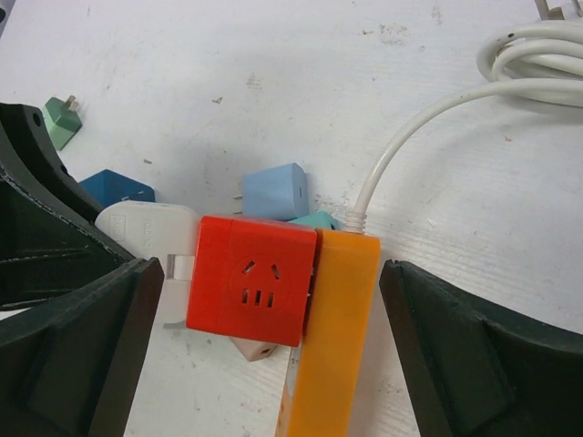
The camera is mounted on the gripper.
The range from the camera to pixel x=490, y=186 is 9.9 inches.
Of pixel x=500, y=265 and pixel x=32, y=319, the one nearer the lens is pixel x=32, y=319.
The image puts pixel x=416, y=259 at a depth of 10.2 inches.
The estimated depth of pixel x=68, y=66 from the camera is 18.8 inches.
